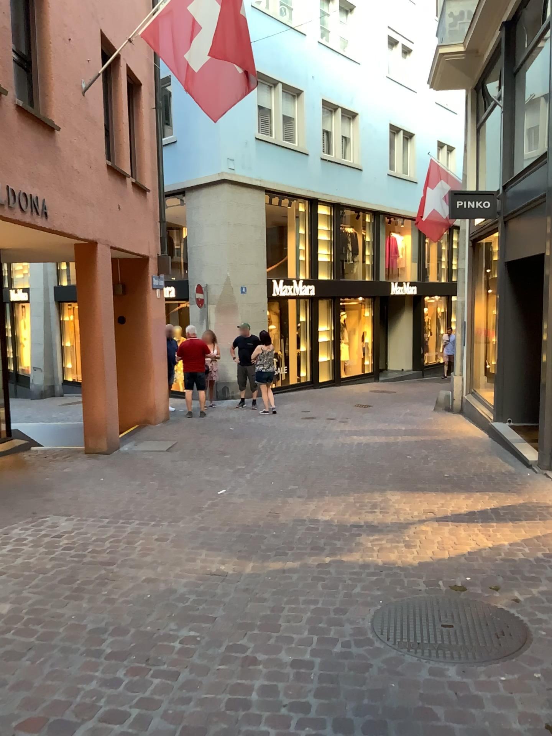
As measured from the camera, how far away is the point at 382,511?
4.82 meters

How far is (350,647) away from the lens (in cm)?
268

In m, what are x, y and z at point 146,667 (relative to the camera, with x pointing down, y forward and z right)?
(1.25, 2.50, -0.52)

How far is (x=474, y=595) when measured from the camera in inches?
126

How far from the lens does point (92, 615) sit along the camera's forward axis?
2.96m

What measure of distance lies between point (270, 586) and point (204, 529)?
1.16m

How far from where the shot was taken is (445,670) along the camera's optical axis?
8.07 feet

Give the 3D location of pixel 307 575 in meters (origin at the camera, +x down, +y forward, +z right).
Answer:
(1.24, 3.54, 0.19)

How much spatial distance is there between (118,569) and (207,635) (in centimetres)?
100

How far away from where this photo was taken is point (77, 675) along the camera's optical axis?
2.43m

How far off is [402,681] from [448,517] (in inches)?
93.2

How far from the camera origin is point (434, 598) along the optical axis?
318 centimetres

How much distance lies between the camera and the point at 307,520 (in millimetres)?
4641

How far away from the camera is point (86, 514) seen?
185 inches

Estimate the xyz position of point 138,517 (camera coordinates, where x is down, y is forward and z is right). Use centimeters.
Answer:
(120, 466, -104)
